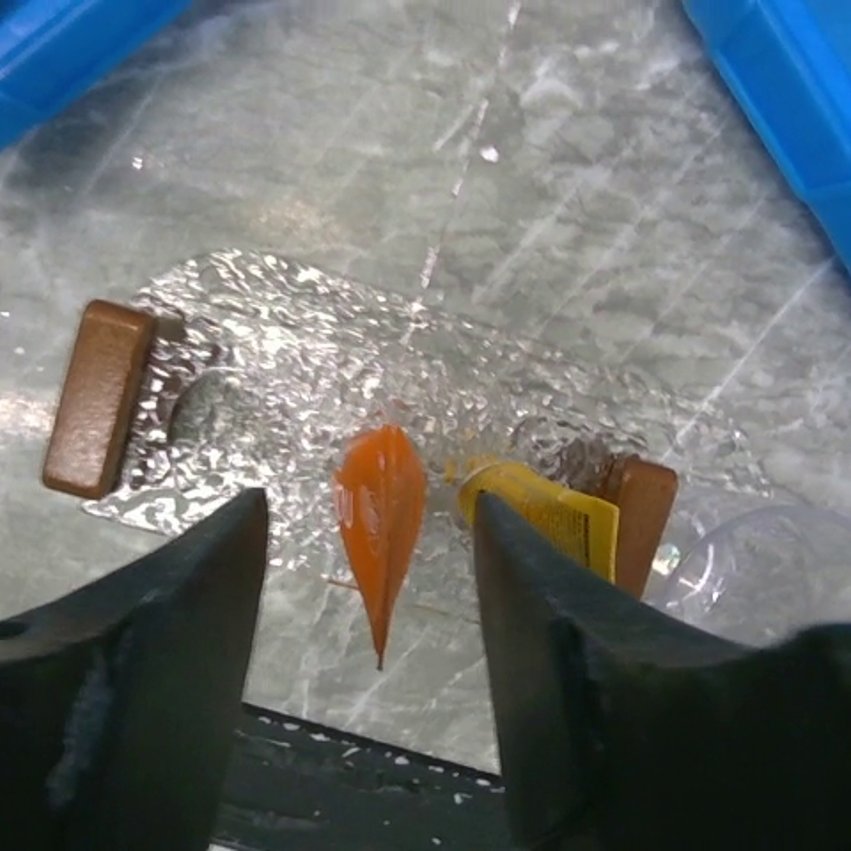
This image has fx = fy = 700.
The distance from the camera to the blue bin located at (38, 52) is 23 cm.
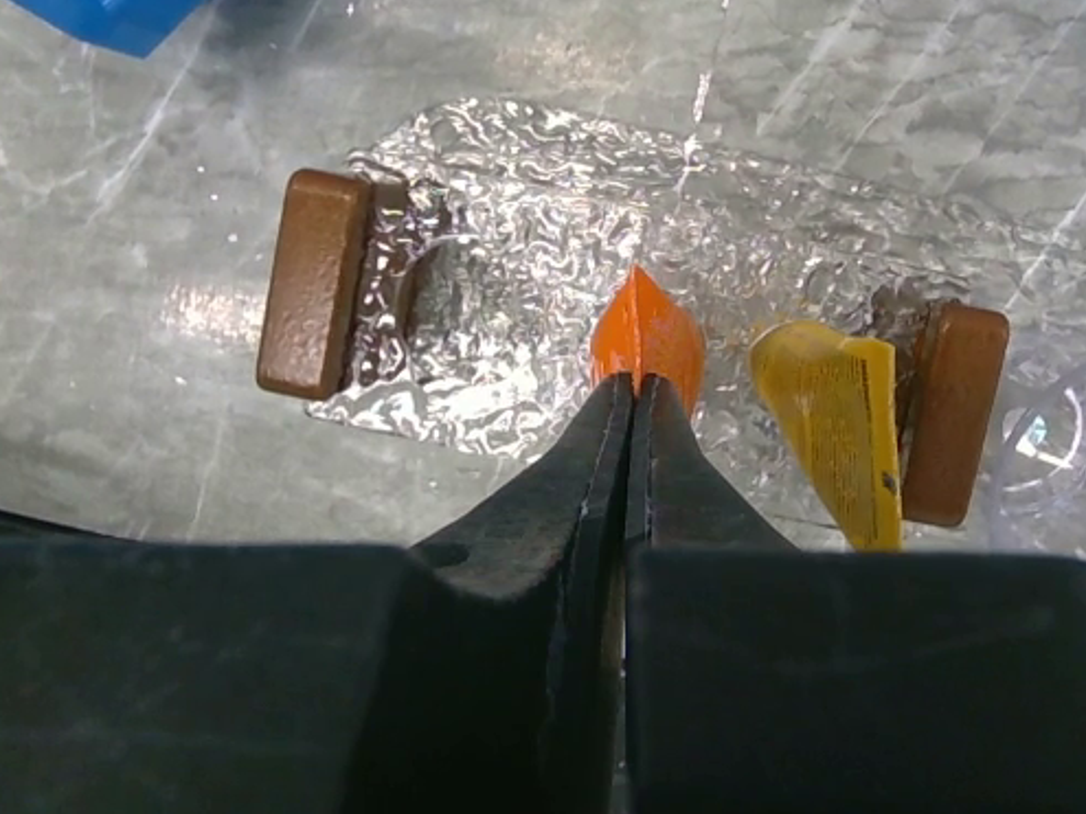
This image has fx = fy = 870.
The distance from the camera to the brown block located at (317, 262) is 22 cm.
